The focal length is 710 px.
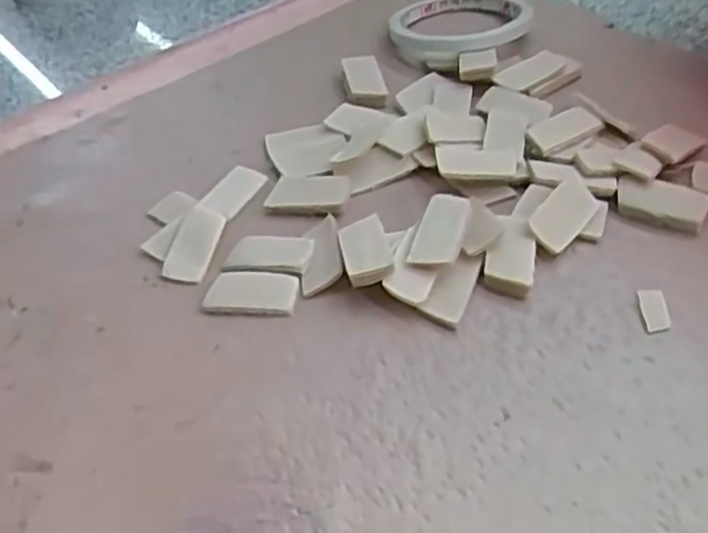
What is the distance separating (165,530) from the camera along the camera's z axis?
0.893 ft

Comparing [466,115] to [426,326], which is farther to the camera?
[466,115]

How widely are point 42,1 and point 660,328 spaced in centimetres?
53.8

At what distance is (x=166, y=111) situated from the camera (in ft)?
1.52

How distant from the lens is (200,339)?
33.2cm

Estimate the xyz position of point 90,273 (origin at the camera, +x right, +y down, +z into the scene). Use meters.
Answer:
(-0.137, 0.004, 0.372)

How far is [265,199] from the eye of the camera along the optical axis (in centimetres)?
38.2

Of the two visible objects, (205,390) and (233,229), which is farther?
(233,229)

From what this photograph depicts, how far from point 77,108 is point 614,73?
1.144 feet

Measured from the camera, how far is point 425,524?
0.26 m

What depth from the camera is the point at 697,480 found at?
265mm

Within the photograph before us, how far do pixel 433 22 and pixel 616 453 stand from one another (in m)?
0.34

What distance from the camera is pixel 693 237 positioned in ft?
1.13

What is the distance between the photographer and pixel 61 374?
328 mm

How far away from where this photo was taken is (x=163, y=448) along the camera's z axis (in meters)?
0.29

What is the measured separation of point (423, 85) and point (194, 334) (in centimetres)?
21.5

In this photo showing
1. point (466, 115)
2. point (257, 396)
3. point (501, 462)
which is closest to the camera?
point (501, 462)

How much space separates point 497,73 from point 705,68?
132 millimetres

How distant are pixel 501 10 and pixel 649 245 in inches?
8.83

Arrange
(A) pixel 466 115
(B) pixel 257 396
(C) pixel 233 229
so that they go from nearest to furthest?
(B) pixel 257 396, (C) pixel 233 229, (A) pixel 466 115

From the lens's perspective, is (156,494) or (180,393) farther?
(180,393)

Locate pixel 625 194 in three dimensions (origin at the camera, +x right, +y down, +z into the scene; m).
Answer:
(0.136, -0.036, 0.357)

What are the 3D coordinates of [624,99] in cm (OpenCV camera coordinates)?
(16.4, -10.1, 43.3)
